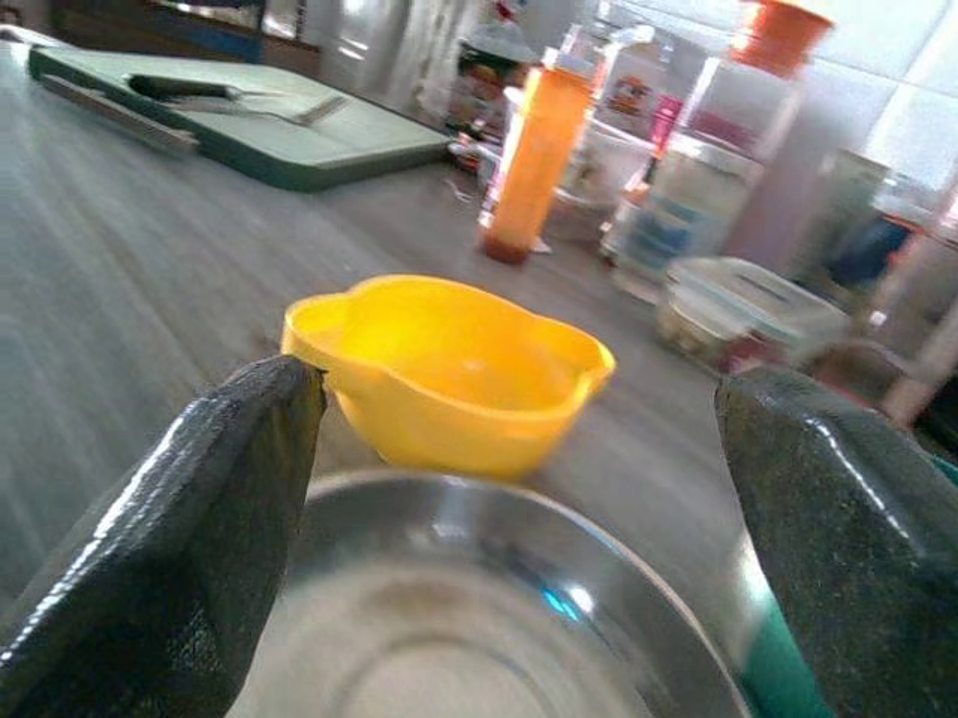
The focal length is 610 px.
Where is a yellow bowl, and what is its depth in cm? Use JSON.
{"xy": [460, 382], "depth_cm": 28.5}
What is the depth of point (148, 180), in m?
0.433
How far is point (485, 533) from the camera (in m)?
0.211
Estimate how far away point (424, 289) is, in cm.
27.9
